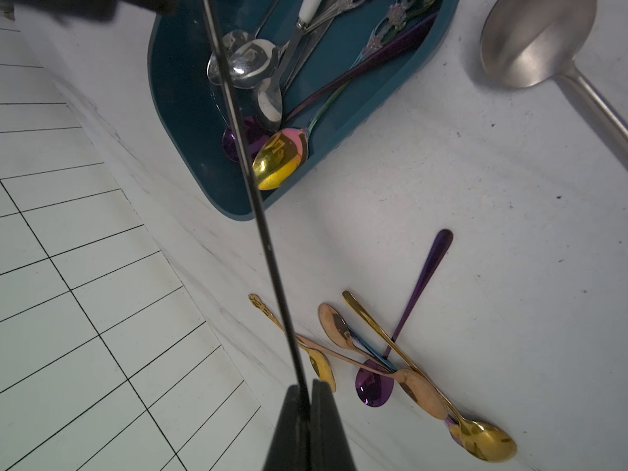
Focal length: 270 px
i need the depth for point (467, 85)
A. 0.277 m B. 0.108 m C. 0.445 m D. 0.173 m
D.
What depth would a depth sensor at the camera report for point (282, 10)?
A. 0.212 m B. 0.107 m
A.
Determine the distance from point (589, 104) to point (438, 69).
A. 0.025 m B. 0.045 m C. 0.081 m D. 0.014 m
C.
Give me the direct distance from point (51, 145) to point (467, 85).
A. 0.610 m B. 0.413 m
A.
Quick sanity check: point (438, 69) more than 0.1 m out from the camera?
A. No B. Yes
B.
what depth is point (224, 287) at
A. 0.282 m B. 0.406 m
B.
